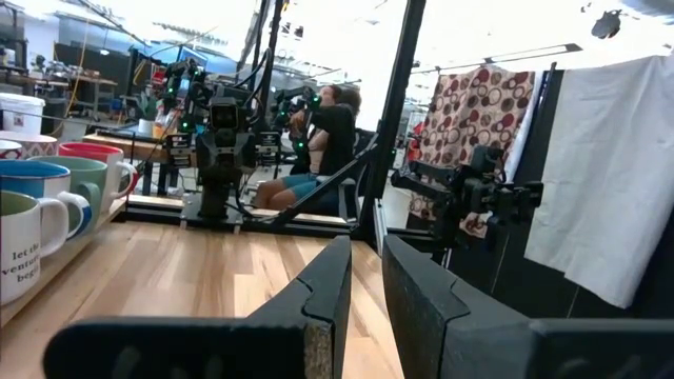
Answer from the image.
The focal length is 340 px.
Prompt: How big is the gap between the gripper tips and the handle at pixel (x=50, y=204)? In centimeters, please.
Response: Looks like 41.5 cm.

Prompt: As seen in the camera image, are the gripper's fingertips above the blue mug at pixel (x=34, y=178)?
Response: No.

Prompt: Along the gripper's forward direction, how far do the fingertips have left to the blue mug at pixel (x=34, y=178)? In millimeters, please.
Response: Roughly 248 mm ahead of the tips.

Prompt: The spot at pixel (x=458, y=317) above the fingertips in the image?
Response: No.

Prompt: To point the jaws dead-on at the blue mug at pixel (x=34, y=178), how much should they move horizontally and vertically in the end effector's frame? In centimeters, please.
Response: It's 33.9 cm left and 5.4 cm down in the gripper's frame.

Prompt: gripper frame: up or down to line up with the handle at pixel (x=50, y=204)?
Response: To aim directly at the handle at pixel (x=50, y=204), the end effector must shift, in its own frame, down.

